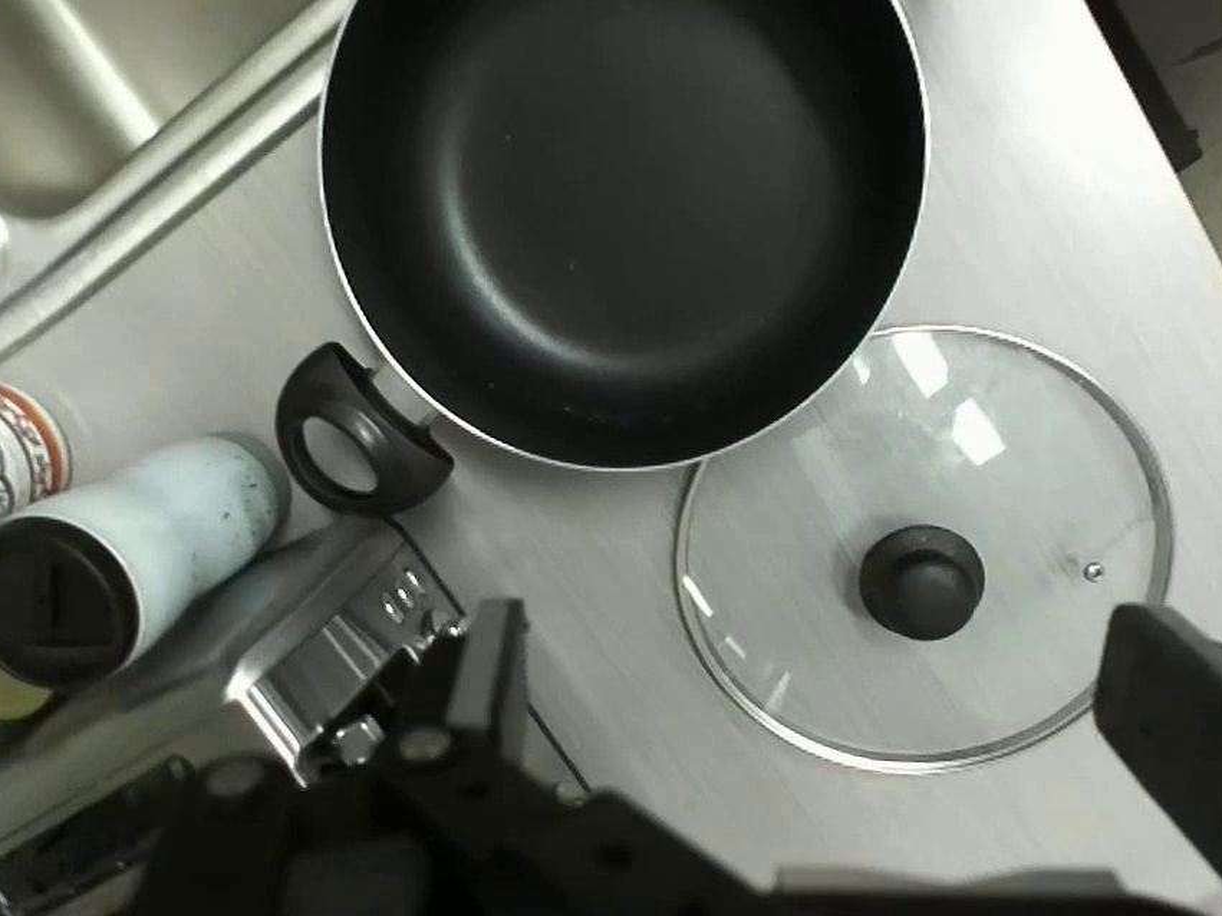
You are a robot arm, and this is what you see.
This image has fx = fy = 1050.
The knob is roughly 2.4 inches across.
The toaster lies at roughly 18.9 inches from the camera.
Measured from the camera, the knob is 20.4 inches away.
